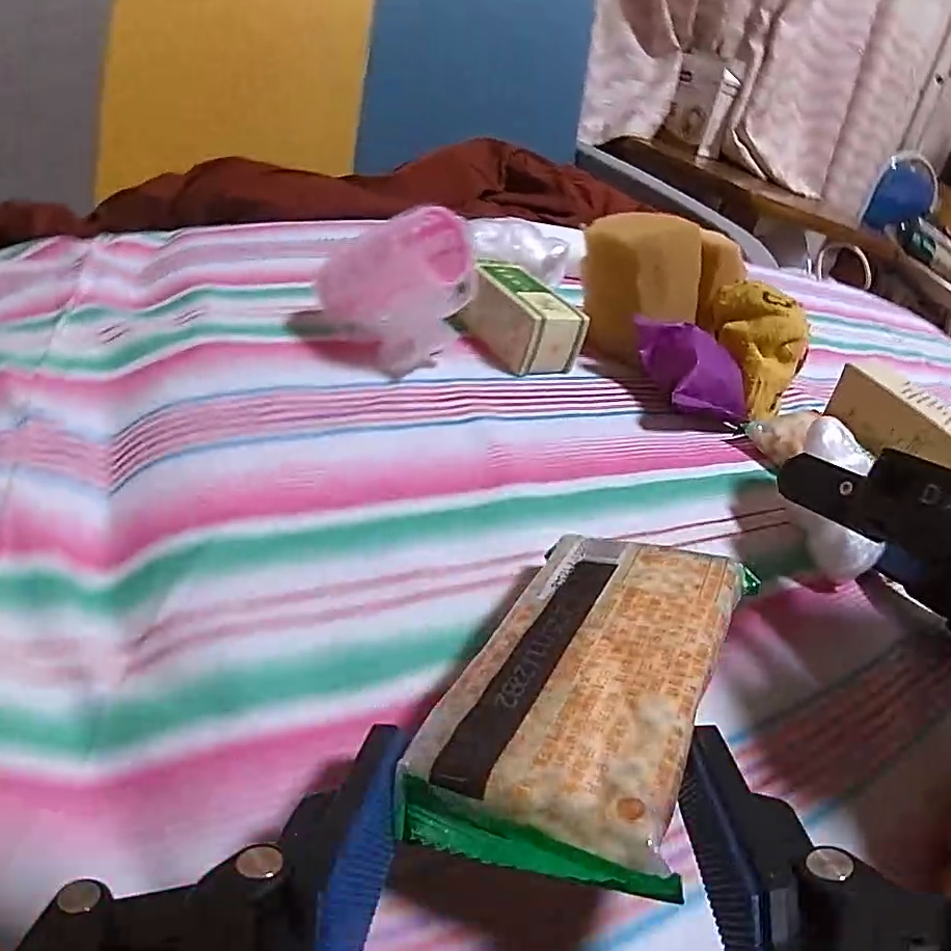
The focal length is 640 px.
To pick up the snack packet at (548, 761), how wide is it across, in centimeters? About 4.8 centimeters across.
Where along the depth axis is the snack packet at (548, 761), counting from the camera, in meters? 0.107 meters, roughly.
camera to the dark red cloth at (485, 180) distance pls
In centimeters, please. Its depth is about 54.1 centimeters.
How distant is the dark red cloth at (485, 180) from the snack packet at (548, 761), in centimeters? Close to 60.5 centimeters.
